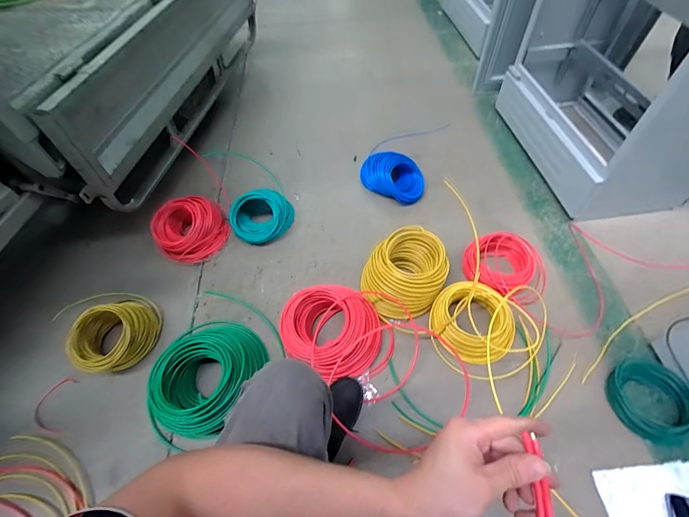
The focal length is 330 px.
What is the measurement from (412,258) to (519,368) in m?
0.410

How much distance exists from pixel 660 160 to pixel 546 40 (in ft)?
2.196

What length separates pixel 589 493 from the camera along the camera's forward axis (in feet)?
2.412

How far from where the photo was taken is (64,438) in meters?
0.863

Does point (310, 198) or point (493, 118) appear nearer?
point (310, 198)

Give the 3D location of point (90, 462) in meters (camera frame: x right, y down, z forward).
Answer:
(-0.673, 0.539, 0.885)

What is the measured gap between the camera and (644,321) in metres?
0.931

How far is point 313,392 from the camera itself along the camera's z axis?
399 mm

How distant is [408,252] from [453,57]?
1.340 metres

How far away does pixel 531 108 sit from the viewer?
1282 mm

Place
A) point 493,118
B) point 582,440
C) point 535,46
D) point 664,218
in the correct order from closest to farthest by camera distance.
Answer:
point 582,440
point 664,218
point 535,46
point 493,118

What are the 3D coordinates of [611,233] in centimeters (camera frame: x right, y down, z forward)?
(88.6, -8.4, 111.0)

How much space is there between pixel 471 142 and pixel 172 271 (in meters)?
1.269

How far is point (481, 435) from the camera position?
297 mm

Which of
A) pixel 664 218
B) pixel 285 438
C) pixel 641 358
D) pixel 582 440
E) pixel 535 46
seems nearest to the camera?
pixel 285 438

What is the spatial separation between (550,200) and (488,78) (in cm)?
66.3

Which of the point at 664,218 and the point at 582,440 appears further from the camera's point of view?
the point at 664,218

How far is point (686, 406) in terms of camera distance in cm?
77.6

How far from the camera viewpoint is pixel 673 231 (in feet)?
3.586

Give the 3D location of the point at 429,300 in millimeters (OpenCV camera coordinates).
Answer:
(244, 121, 961)

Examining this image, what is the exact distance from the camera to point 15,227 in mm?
908

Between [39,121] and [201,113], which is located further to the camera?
[201,113]

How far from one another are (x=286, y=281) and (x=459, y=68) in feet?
4.929
